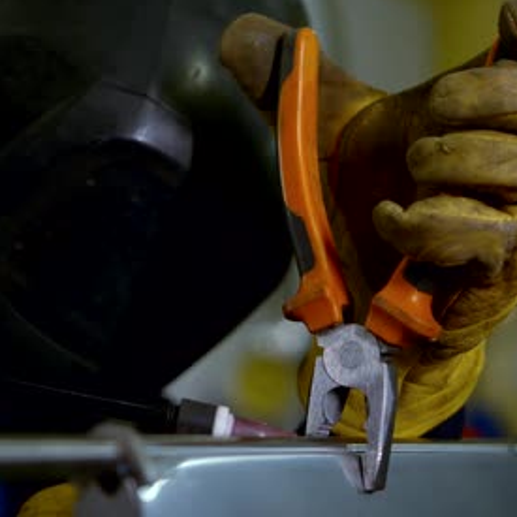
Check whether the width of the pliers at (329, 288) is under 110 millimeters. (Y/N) Y
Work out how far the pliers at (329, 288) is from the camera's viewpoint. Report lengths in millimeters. 669 millimeters
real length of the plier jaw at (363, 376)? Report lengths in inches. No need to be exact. 3 inches
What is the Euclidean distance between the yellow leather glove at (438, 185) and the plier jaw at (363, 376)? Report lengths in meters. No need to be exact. 0.08 meters
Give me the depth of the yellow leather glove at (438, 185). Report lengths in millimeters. 634 millimeters
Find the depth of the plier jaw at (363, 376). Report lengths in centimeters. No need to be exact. 65 centimeters
